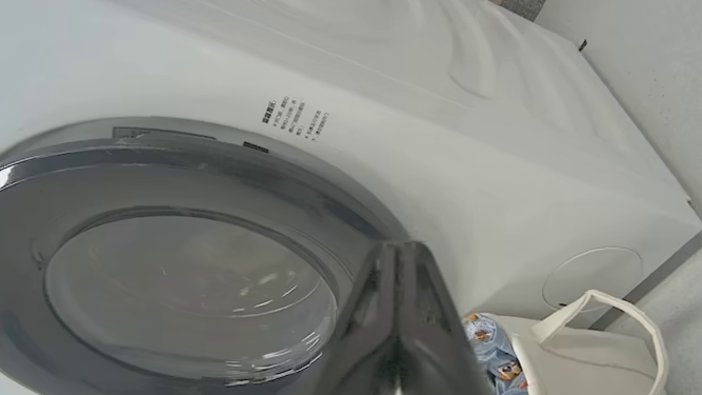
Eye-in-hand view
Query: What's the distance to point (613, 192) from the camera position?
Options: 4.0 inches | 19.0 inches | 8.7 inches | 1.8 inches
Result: 19.0 inches
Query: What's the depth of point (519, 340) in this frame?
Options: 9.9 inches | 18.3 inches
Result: 18.3 inches
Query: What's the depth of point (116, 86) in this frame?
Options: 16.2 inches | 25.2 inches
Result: 16.2 inches
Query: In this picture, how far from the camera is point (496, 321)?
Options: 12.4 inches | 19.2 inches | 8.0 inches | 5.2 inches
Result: 19.2 inches
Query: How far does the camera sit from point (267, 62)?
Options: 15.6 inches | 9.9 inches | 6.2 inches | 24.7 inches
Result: 15.6 inches
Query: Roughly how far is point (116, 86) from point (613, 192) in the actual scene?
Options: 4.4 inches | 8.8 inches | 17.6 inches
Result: 17.6 inches
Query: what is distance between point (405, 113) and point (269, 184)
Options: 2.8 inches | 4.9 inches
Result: 4.9 inches
